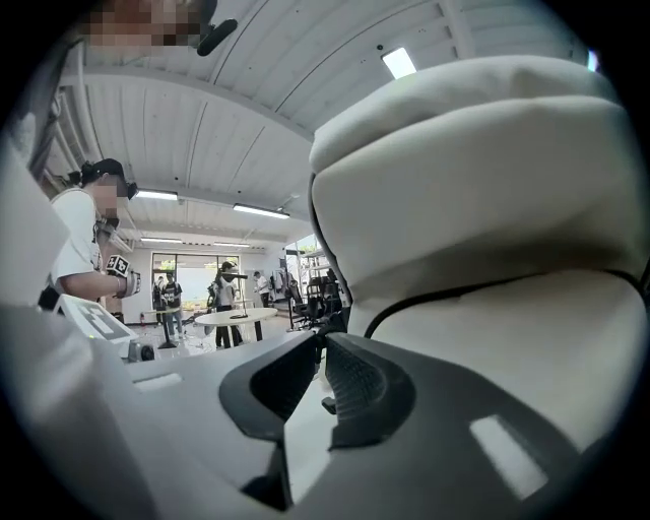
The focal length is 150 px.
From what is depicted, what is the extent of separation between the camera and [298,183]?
2.673 metres

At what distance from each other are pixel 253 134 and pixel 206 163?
2.872 feet

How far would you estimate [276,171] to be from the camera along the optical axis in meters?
2.260

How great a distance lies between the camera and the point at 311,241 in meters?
4.510

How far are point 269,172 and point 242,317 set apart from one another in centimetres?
220.1

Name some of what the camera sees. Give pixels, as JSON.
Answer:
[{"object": "cream fabric", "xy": [477, 204]}]

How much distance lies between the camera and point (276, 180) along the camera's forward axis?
2486 mm

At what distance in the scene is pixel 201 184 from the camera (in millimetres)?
2090

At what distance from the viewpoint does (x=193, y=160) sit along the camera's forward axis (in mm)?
1586

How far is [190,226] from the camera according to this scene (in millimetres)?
3267

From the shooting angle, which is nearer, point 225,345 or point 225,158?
point 225,345

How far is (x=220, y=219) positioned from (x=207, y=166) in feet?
5.984

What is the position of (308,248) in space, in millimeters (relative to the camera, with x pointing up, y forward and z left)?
(284, 4486, 406)

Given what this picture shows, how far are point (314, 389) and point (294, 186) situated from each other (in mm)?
3009

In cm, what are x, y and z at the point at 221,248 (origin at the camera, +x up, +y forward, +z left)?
(29.8, 426.3, 311.9)

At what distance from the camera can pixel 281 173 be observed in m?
2.334
